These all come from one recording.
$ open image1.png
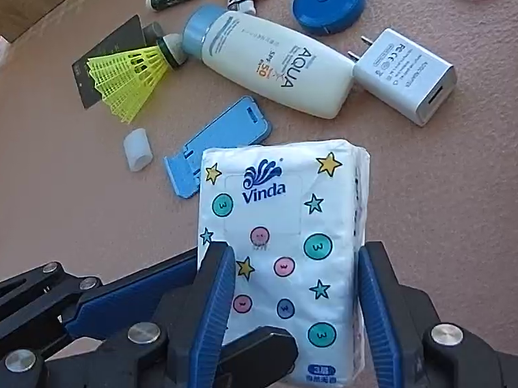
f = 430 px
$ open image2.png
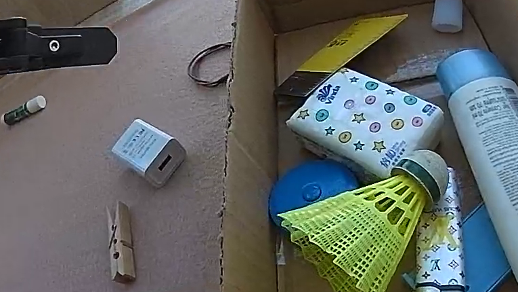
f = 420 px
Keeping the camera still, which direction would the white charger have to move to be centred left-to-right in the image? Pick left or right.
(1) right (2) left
1
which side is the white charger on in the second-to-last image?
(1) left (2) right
2
